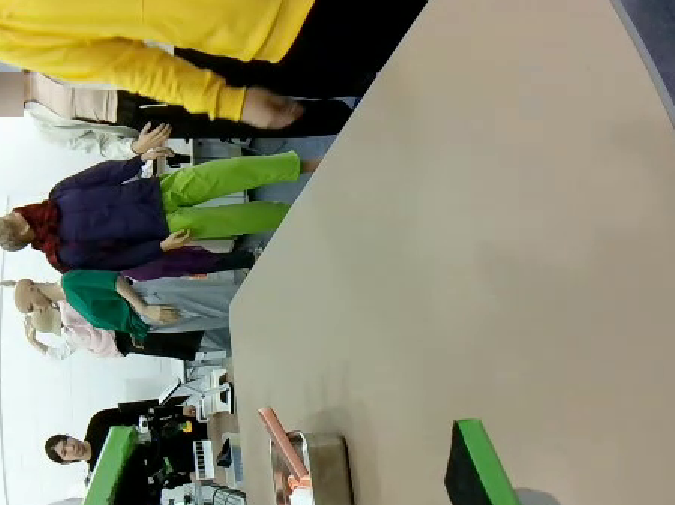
What is the distance between the camera and the pan at pixel column 317, row 481? Use a full sentence. Answer: From the lens, the pan at pixel column 317, row 481 is about 614 millimetres away.
Is point column 369, row 445 farther from the camera than point column 308, row 245? True or false? Answer: false
Need depth of point column 80, row 243 from the camera. Use a full sentence. Answer: In this image, the depth of point column 80, row 243 is roughly 2437 millimetres.
Guess how far point column 435, row 384 is from the lens. Use a full sentence. Answer: Measured from the camera, point column 435, row 384 is 478 millimetres away.
Is the distance from the camera to point column 536, row 63 greater than the distance to point column 198, row 183? True or false? Answer: false
what depth is point column 201, row 17 at
Use a full sentence. Answer: Point column 201, row 17 is at a depth of 829 millimetres.
